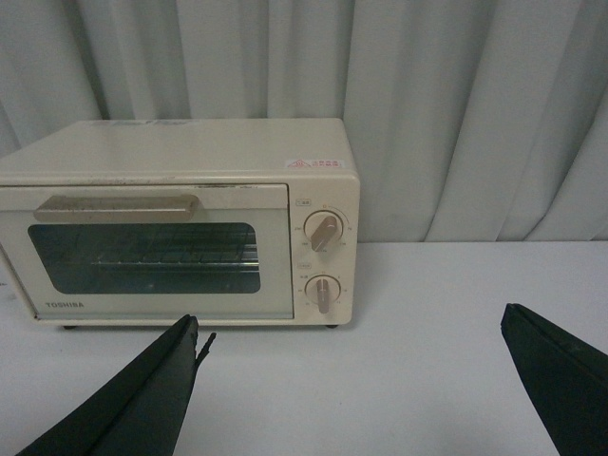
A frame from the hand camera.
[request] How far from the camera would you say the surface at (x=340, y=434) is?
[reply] 34.3 centimetres.
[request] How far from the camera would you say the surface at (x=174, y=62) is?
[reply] 47.0 centimetres.
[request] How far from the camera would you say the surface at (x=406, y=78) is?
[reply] 46.6 centimetres.
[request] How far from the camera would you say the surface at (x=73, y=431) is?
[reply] 6.3 centimetres.
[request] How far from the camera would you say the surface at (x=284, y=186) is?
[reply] 33.1 centimetres.
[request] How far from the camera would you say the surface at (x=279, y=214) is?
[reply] 34.7 centimetres.
